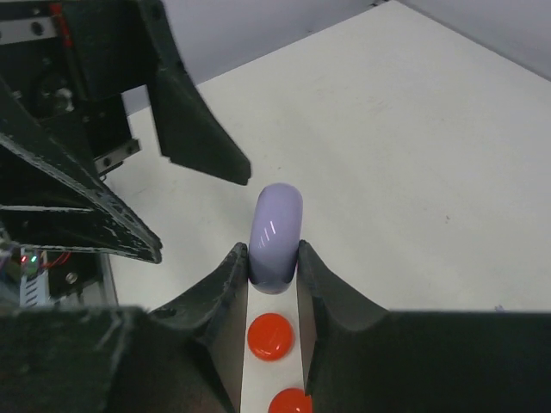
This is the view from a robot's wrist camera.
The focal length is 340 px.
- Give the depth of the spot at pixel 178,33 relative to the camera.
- 661 mm.
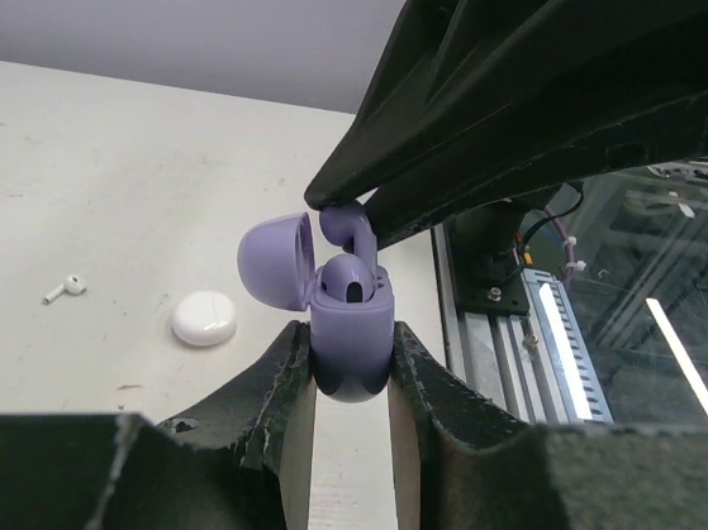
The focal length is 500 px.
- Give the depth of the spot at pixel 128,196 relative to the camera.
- 503 mm.
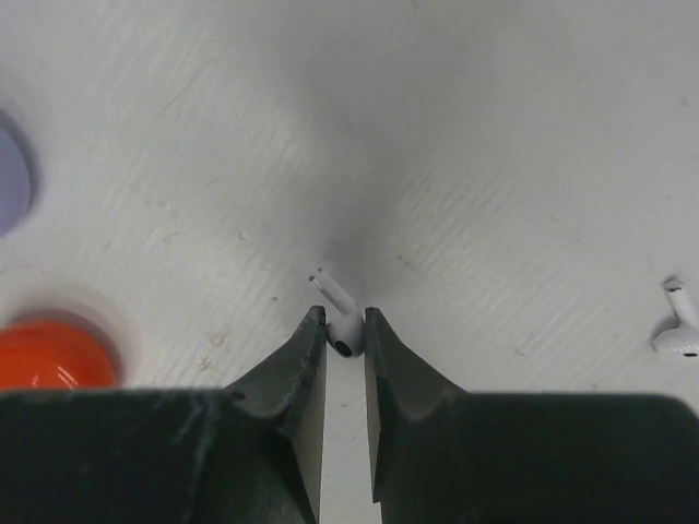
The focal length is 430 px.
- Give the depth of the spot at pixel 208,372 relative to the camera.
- 168 mm.
